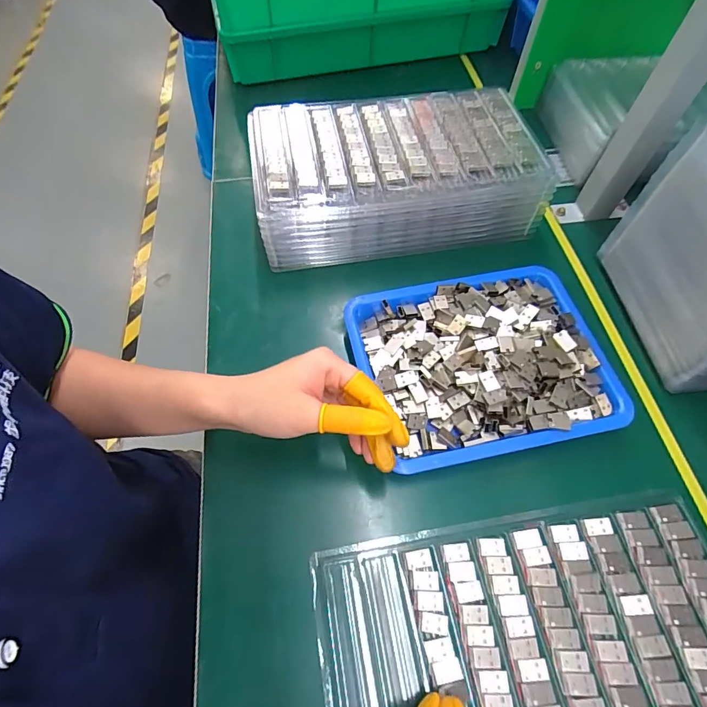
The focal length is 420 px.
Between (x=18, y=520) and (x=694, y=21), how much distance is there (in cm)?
55.6

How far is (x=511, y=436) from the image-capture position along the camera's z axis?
339 millimetres

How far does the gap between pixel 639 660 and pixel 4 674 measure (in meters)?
0.360

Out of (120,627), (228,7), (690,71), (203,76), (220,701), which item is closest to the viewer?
(120,627)

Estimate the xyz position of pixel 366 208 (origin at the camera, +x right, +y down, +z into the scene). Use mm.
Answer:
(12, -140, 400)

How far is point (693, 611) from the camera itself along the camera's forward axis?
0.296 m

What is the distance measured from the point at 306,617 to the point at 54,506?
7.38 inches

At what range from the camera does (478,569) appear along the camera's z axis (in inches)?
12.07

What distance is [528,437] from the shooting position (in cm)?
33.6

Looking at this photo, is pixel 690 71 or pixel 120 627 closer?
pixel 120 627

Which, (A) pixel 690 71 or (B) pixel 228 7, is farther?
(B) pixel 228 7

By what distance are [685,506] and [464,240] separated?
0.310 m

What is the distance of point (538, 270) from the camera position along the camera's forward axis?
0.420m

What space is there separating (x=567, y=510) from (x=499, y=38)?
0.699 m

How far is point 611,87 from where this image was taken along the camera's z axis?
0.555 metres

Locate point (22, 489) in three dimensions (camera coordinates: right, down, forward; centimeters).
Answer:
(-16.1, 6.6, 19.7)

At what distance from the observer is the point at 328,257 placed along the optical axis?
1.478 ft

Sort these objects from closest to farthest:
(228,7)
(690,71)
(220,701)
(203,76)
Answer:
(220,701) → (690,71) → (228,7) → (203,76)

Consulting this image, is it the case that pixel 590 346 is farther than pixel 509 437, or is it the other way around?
pixel 590 346

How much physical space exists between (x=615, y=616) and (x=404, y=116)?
0.487 meters

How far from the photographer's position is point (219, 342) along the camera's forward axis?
1.313 ft

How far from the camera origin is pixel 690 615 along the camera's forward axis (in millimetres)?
295

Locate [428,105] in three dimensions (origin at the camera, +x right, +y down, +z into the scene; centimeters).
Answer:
(8.2, -27.5, 46.1)
